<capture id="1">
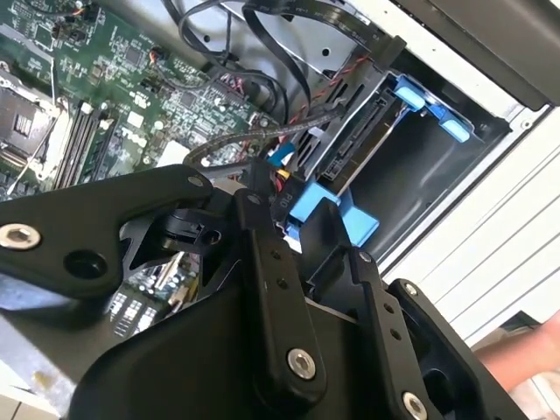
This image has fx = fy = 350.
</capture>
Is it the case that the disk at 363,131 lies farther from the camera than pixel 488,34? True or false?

True

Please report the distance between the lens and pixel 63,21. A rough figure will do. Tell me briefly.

It's 12 inches away.

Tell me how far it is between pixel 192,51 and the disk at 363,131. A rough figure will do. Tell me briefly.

roughly 8 inches

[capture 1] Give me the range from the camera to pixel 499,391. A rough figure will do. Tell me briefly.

Estimated at 3 inches.

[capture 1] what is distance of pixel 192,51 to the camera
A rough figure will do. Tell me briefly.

Roughly 12 inches from the viewpoint.

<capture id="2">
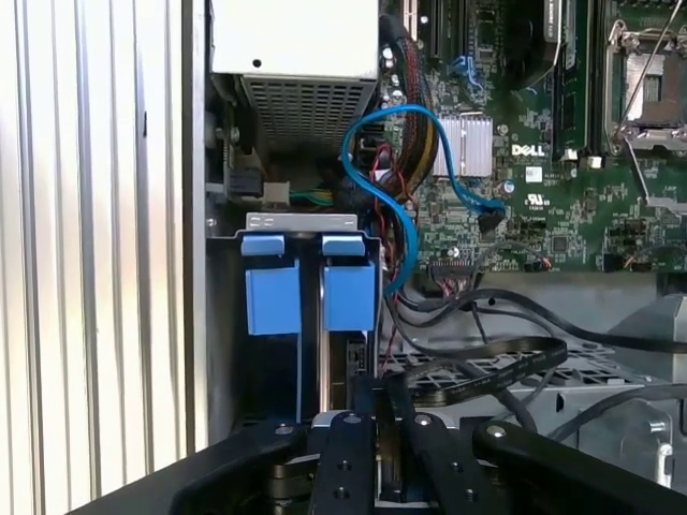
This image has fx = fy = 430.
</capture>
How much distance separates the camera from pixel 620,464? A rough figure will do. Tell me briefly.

It's about 8 inches away.

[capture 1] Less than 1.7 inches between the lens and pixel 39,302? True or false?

False

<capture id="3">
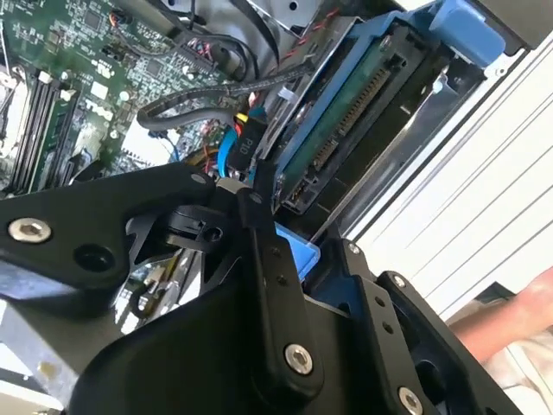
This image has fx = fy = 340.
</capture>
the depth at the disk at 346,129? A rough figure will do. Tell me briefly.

7 inches.

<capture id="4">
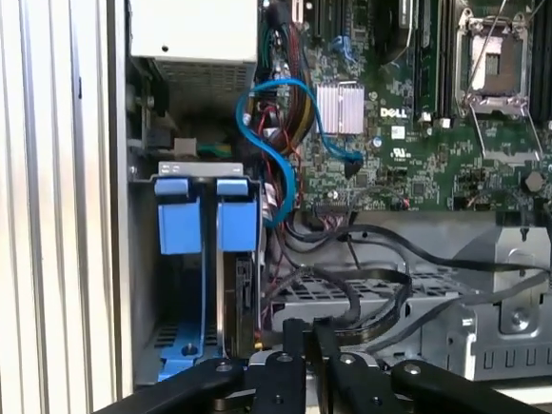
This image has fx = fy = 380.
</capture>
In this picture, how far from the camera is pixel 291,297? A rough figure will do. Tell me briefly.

I'd estimate 11 inches.

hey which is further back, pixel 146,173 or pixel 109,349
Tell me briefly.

Looks like pixel 109,349.

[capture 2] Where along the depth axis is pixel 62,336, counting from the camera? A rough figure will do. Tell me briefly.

The camera is 12 inches from pixel 62,336.

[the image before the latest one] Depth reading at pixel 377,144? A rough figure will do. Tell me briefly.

About 7 inches.

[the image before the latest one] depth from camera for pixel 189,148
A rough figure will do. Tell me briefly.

Approximately 13 inches.

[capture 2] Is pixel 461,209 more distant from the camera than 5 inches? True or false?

True

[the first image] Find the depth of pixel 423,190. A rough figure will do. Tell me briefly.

Around 9 inches.

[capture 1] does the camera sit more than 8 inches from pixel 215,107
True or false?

True

